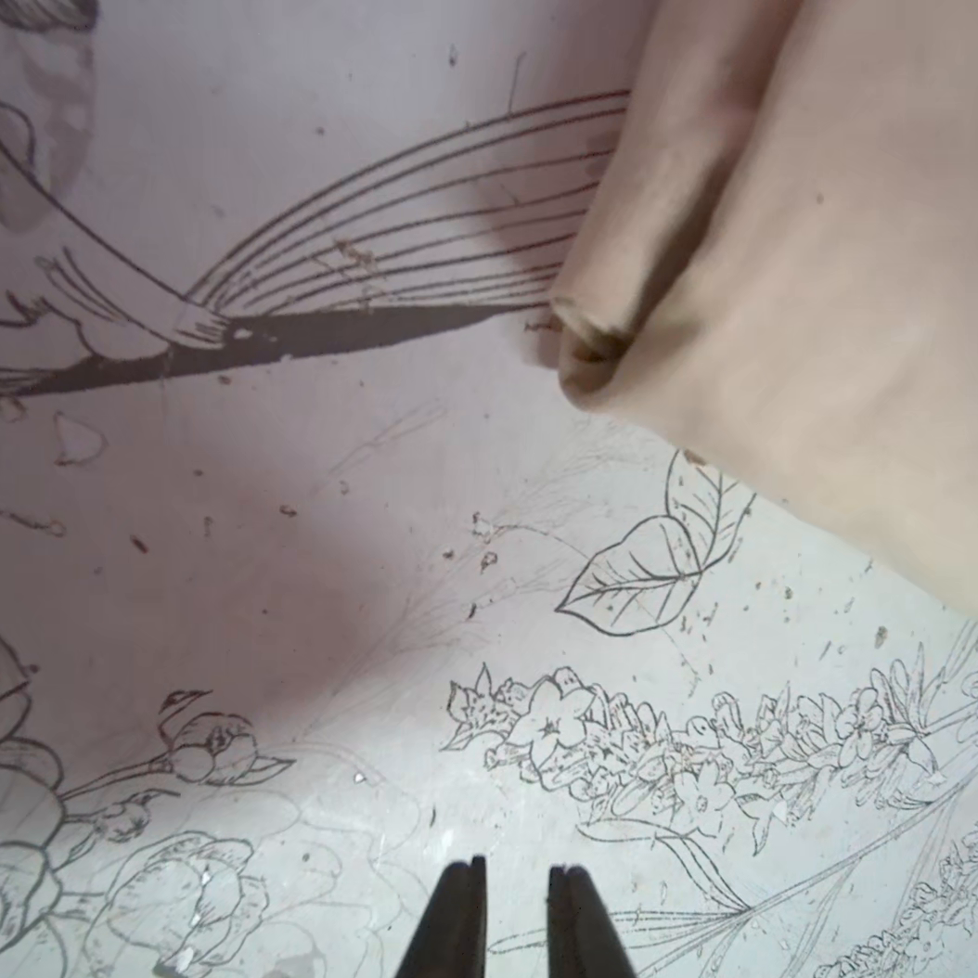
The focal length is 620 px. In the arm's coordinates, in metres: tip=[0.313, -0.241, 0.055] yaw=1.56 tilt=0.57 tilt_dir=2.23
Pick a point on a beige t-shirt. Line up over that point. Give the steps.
Beige t-shirt: at (911, 280)
Going straight down, the gripper lands at: (435, 777)
Gap right in the picture ≈ 0.067 m
Gap up in the picture ≈ 0.089 m
Picture right, in the arm's axes = (cos(yaw), sin(yaw)) = (cos(1.56), sin(1.56)) = (0.011, 1.000)
Picture up, in the arm's axes = (-sin(yaw), cos(yaw)) = (-1.000, 0.011)
Move = gap right · picture right + gap up · picture up = 0.067 · (0.011, 1.000) + 0.089 · (-1.000, 0.011) = (-0.088, 0.068) m
New position = tip + move = (0.313, -0.241) + (-0.088, 0.068) = (0.225, -0.173) m
Length of the move = √((-0.088)² + 0.068²) = 0.111 m
Already lined up (within 0.02 m)? 0.111 ≥ 0.02, so no
